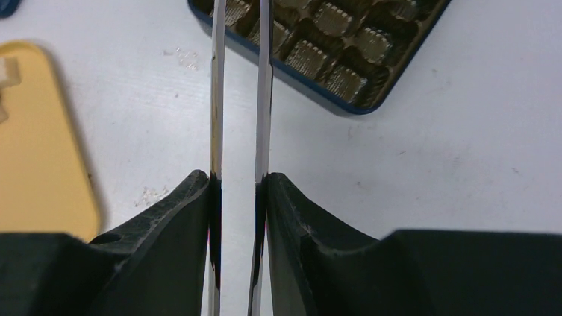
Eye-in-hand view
The yellow tray near (19, 185) — how far ahead of the fingertips along the approach axis? Reply in plain English.

It's 9.2 centimetres.

The dark blue gridded box near (350, 33) — how far ahead of the fingertips along the approach axis? Reply in plain English.

It's 16.0 centimetres.

which way to nudge the arm for the dark blue gridded box near (350, 33), left or right
Reply in plain English.

Right, that's it.

